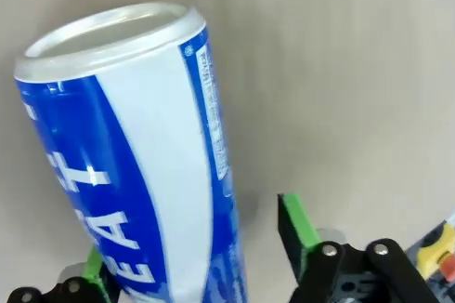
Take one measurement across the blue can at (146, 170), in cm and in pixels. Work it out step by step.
Actual size ≈ 4.7 cm
Edges: (61, 185), (227, 157)
Size in pixels = √((227 - 61)² + (185 - 157)²) = 168 px
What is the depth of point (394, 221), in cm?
19.3
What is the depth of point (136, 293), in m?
0.105
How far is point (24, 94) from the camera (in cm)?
7.8
